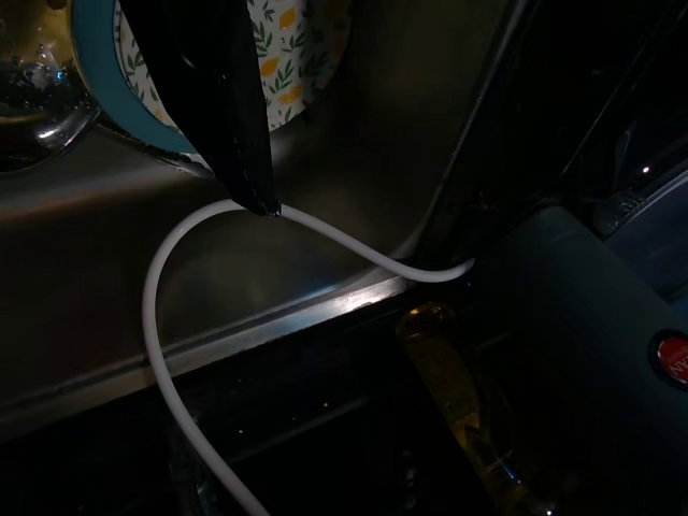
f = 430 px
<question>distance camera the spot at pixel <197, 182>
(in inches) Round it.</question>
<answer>17 inches.</answer>
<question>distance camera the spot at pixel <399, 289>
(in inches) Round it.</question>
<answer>17 inches.</answer>
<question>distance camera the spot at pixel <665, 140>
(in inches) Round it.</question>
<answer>16 inches.</answer>
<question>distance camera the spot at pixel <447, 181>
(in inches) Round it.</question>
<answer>13 inches.</answer>
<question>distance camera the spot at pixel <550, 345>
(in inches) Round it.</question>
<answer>14 inches.</answer>
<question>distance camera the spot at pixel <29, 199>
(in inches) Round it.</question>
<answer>15 inches.</answer>
